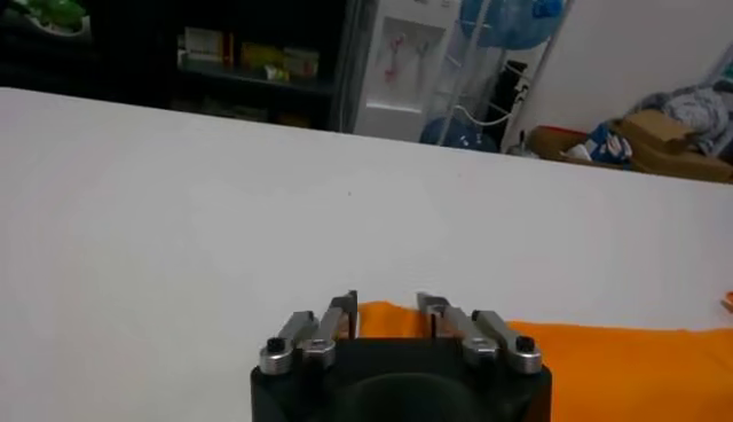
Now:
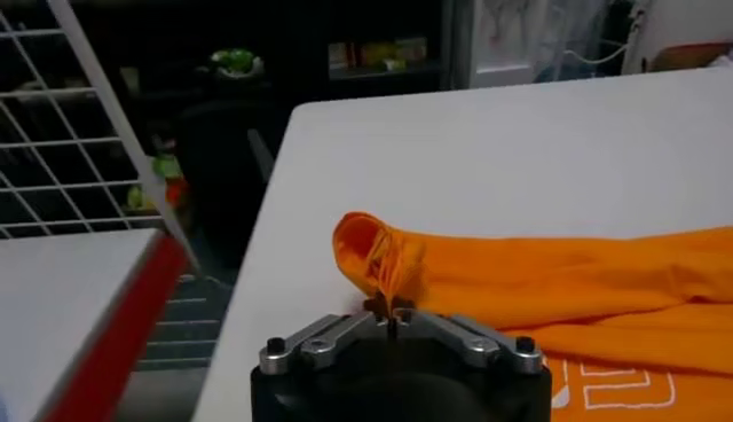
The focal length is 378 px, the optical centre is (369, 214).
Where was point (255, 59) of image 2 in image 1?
[85, 17]
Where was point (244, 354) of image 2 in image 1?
out of view
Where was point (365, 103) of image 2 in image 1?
[121, 114]
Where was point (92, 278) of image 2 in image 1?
out of view
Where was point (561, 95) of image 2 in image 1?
[432, 168]
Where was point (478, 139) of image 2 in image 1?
[275, 225]
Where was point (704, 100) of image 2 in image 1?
[600, 214]
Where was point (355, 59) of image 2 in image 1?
[233, 55]
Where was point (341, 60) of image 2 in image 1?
[214, 52]
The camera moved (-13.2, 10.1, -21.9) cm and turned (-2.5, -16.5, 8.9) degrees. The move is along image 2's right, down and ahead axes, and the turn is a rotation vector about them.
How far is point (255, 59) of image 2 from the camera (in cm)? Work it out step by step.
Match in image 1: (85, 17)
Lens distortion: small
With the camera's turn undone = (85, 17) rotated by (2.5, 16.5, -8.9) degrees = (202, 61)
Shift in x = 202 - 255 = -53 px
Pixels from centre = 202 - 369 = -167 px
Depth = (focal length * move right - pixels from centre * move ahead) / shift = (378 * (-13.2) - (-167) * (-21.9)) / (-53) = (-4989.6 - 3657.3) / (-53) = -8646.9 / (-53) = 163.1 cm
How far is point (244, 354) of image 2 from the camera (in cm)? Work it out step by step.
Match in image 1: out of view, so can't triangulate
Depth by eye ~ 28.1 cm
